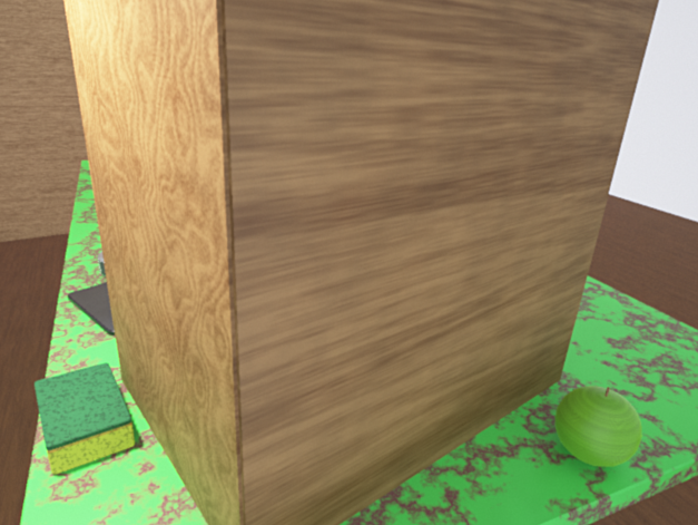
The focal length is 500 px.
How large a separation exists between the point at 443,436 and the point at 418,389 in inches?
3.64

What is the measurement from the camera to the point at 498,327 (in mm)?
497

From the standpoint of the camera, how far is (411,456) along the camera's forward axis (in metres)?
0.47

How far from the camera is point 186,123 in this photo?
0.935ft

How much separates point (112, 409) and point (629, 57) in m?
0.61

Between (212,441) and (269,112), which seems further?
(212,441)

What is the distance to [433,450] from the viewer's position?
50.0 cm

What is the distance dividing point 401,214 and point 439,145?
0.06 meters

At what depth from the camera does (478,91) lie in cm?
35.9

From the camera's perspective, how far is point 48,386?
0.53 m

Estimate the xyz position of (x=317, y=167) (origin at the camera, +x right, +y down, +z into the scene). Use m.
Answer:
(-0.018, -0.056, 0.293)

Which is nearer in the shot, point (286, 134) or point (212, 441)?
point (286, 134)

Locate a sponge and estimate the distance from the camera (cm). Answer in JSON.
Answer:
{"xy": [82, 417], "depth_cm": 49.1}

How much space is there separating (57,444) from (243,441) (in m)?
0.24

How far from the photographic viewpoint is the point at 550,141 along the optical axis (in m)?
0.44

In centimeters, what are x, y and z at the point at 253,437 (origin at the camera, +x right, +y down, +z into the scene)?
(-6.4, 11.7, 33.4)

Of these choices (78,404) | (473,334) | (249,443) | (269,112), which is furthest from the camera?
(78,404)

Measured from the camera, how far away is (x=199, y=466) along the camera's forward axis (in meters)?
0.41
